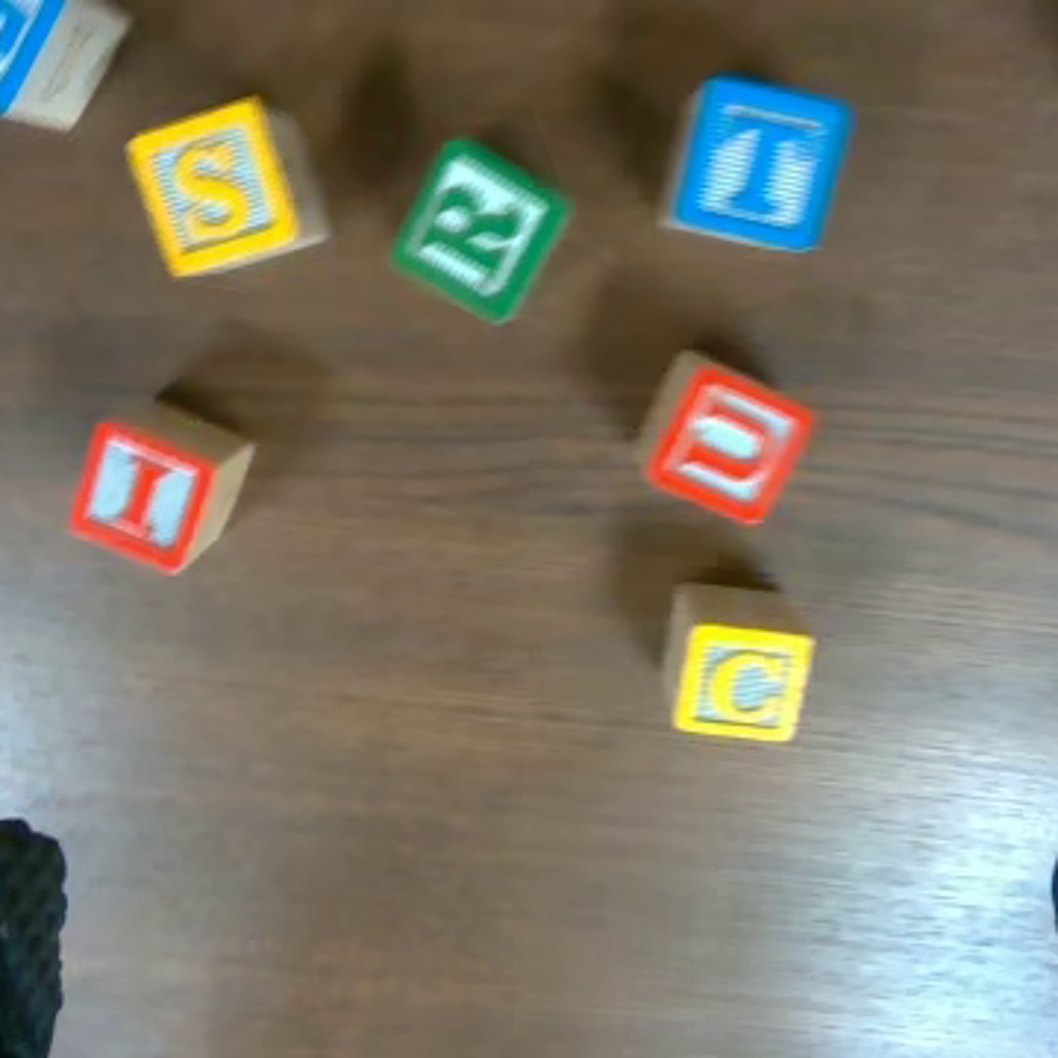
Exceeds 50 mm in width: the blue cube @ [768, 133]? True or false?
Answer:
False
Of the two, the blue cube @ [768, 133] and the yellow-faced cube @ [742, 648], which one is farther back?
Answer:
yellow-faced cube
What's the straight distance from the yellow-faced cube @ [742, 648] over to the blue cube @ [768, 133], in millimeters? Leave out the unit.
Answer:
119
